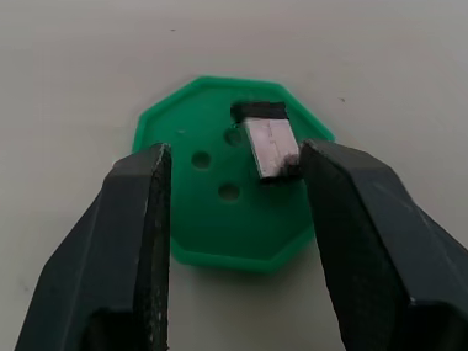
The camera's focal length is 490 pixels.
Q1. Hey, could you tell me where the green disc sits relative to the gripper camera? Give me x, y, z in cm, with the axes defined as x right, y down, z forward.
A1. (0.8, 1.6, 10.7)

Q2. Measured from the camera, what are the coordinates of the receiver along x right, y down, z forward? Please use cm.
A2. (1.7, 0.8, 10.5)

